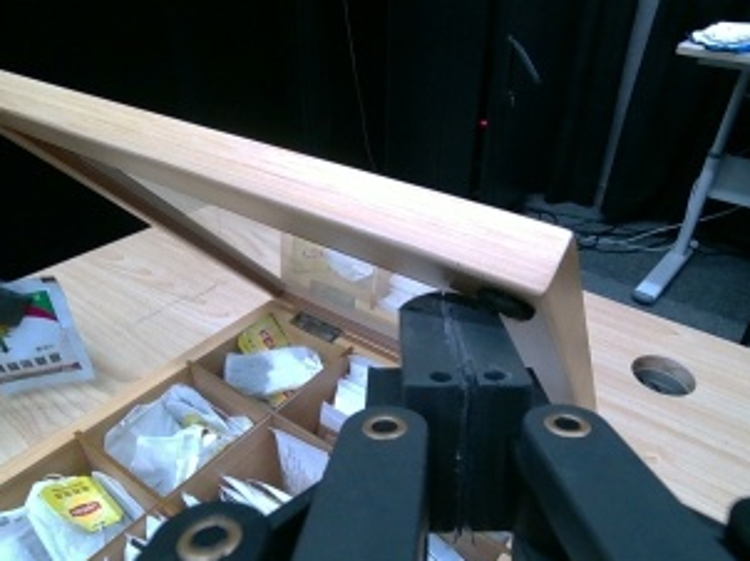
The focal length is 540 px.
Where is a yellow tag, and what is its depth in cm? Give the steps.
Pixel: (75, 497)
Edge pixels: (69, 519), (98, 485)
Apparent size = sqrt((98 - 69)**2 + (519 - 485)**2) = 45 px
True size ~ 2.0 cm
Depth = focal length * true size / apparent size = 540 * 2.0 / 45 = 24.0 cm
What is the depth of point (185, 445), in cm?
27.7
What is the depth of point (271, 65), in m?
1.23
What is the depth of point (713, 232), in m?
2.15
